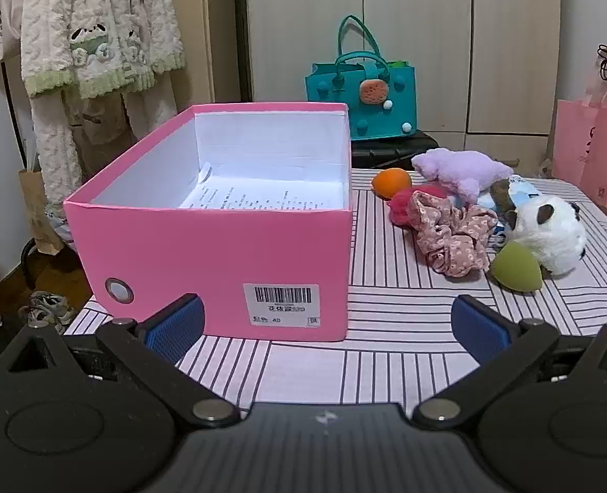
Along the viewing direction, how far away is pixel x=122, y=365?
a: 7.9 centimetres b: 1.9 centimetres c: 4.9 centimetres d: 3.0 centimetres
a

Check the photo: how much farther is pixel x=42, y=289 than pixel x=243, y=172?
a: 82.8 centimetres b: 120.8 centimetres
a

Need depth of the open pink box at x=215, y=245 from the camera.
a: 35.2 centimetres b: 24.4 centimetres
b

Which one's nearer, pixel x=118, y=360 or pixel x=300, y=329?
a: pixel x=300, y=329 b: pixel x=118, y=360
b

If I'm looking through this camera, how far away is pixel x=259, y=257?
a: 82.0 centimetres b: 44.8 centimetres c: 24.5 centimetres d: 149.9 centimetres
c

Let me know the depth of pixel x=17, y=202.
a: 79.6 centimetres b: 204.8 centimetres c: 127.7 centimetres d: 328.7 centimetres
c

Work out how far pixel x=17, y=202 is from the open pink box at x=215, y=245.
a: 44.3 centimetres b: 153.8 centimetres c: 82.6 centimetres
b

